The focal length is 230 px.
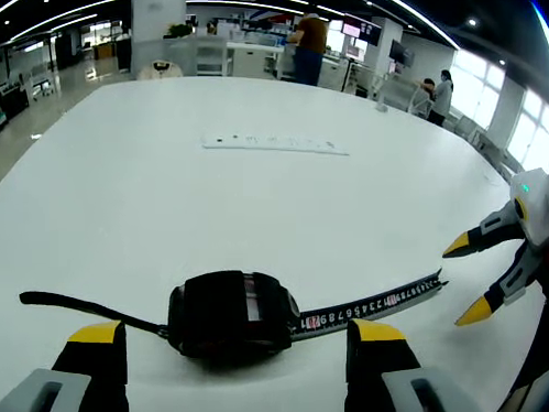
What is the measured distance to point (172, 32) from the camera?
2.697m

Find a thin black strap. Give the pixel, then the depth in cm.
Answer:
[86, 305], 15.1 cm

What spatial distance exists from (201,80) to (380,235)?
0.785m

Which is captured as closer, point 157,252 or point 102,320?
point 102,320

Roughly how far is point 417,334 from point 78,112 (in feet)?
2.846

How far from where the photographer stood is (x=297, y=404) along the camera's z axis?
13.8cm

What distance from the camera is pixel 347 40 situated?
11.065 ft

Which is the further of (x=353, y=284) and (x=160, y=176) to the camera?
(x=160, y=176)

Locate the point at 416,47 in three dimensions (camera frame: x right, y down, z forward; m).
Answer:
(3.662, -3.912, 4.037)

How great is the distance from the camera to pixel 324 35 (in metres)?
2.441

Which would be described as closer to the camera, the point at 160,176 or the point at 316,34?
the point at 160,176

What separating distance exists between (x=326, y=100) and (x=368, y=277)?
2.370 ft

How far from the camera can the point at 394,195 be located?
0.394m

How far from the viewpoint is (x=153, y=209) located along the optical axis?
0.260 meters

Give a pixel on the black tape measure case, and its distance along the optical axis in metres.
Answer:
(233, 313), 0.113 metres

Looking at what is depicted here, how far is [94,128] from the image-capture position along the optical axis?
39.5 cm

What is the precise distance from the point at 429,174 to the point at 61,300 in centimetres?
74.9

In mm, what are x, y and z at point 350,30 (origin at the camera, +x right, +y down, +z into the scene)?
(1344, -2896, 2934)

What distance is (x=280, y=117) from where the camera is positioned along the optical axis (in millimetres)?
557
